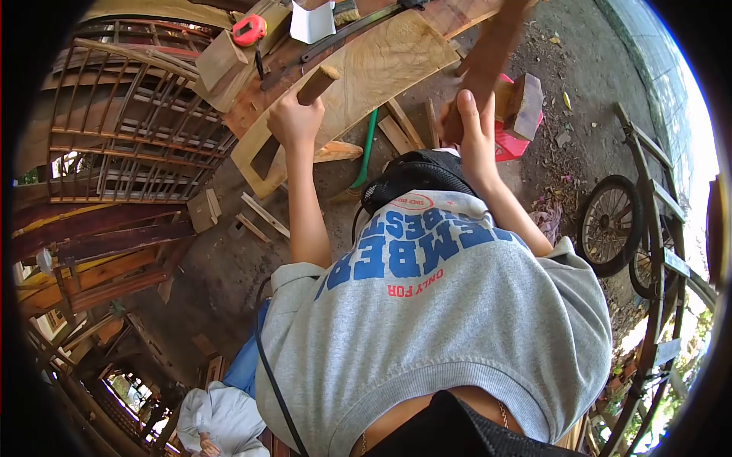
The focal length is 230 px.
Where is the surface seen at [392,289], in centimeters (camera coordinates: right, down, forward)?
(2.1, 5.5, 21.6)

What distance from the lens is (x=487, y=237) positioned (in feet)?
0.647

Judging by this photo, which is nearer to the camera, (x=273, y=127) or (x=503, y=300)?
(x=503, y=300)

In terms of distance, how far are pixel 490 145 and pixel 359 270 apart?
0.657ft

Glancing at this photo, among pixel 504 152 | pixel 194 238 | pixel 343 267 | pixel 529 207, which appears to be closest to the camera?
pixel 343 267

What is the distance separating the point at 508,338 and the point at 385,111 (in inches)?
48.15

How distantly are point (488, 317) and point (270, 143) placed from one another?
0.389m

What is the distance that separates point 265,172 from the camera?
39.2 cm

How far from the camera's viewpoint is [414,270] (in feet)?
0.761

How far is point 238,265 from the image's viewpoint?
1.636 metres

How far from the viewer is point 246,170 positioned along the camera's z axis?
0.402 m

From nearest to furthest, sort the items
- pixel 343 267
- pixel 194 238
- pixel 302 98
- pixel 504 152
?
1. pixel 343 267
2. pixel 302 98
3. pixel 504 152
4. pixel 194 238

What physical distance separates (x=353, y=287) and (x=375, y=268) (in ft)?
0.094

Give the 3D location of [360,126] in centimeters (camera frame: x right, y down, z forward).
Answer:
(-4.8, -57.2, 117.6)

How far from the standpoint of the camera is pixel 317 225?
36.7 cm

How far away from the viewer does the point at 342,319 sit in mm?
198

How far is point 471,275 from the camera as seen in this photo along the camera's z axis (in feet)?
0.605

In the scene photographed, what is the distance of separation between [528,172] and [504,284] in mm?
1376

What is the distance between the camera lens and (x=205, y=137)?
103.1cm

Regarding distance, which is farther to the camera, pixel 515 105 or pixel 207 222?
pixel 207 222

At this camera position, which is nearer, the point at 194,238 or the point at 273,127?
the point at 273,127

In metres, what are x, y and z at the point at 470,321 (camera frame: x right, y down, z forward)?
(0.080, 0.071, 0.163)

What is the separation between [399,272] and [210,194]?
63.16 inches
